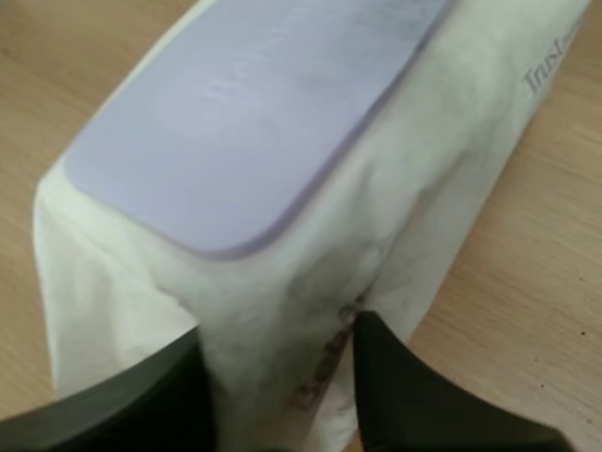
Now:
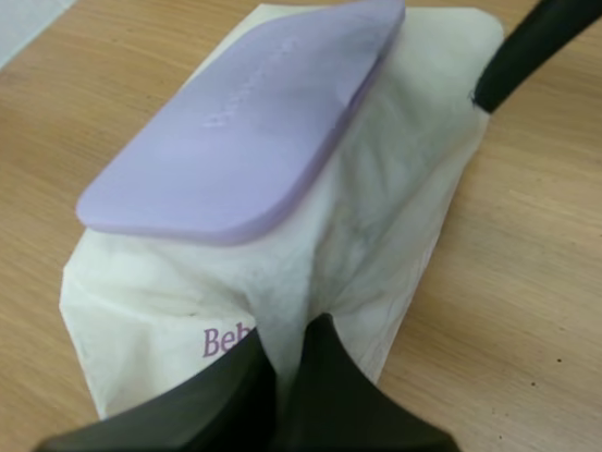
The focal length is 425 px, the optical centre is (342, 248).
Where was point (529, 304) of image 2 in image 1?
[586, 249]
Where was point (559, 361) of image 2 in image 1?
out of view
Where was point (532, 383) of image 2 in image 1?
[582, 333]
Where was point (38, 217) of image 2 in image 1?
[63, 130]
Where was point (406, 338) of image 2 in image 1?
[446, 276]
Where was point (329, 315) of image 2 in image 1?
moved
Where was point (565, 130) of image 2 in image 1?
out of view
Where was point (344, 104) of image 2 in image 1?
moved
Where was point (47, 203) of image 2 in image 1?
[72, 116]
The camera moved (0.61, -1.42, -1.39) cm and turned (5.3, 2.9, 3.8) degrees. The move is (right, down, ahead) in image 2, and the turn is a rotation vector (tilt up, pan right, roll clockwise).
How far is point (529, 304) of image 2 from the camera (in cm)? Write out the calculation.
Same point in image 1: (586, 249)
Lens distortion: small
Corrected for the turn = (586, 249) rotated by (-5.3, -2.9, -3.8) degrees = (560, 273)
Shift in x = 560 − 529 = 31 px
Pixels from centre = 560 − 342 = 218 px
Depth = (focal length × move right − pixels from centre × move ahead) / shift = (425 × 0.61 − 218 × (-1.39)) / 31 = (259.25 − (-303.02)) / 31 = 562.27 / 31 = 18.1 cm
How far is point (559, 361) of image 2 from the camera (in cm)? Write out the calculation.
Same point in image 1: out of view, so can't triangulate
Estimated depth ≈ 16.9 cm
